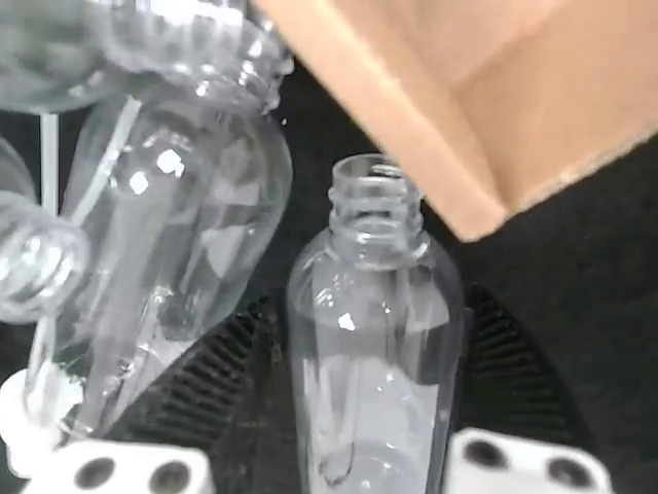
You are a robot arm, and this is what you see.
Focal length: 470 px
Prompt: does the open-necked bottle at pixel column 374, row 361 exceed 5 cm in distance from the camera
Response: Yep

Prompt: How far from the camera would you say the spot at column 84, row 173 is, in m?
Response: Its depth is about 0.119 m.

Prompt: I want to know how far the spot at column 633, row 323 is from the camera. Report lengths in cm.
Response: Estimated at 12.9 cm.

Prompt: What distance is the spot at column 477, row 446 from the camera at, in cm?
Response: 7.9 cm from the camera.

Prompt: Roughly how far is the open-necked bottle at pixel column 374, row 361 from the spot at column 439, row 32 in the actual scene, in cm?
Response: I get 7.2 cm.

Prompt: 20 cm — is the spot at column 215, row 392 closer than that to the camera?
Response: Yep

